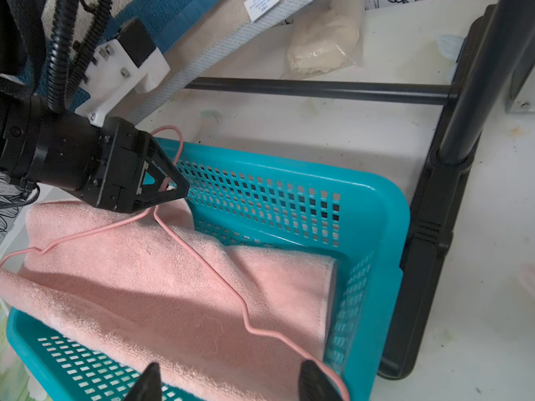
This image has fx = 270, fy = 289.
- In terms of the image's left and right, which way does the basket located at 272,201 go to reach the pink towel located at 117,288?
- Left
- In image coordinates, must the pink towel located at 117,288 move up or down to reach the basket located at 272,201?
- Up
